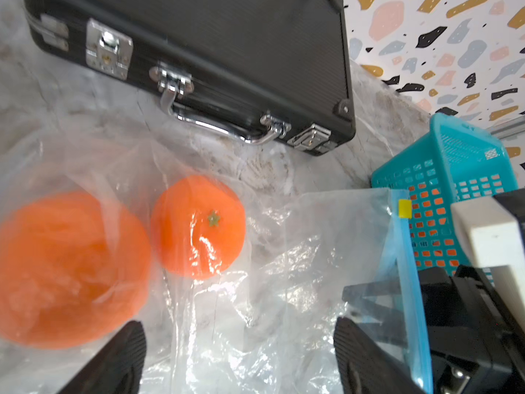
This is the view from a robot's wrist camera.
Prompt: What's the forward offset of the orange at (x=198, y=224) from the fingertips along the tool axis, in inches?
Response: 3.0in ahead.

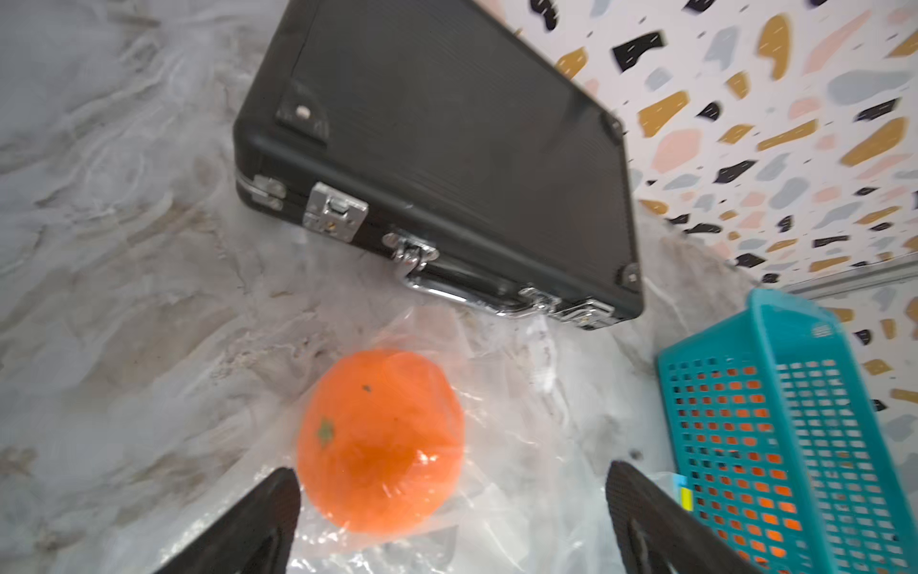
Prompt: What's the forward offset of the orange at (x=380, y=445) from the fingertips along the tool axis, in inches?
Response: 1.1in ahead.

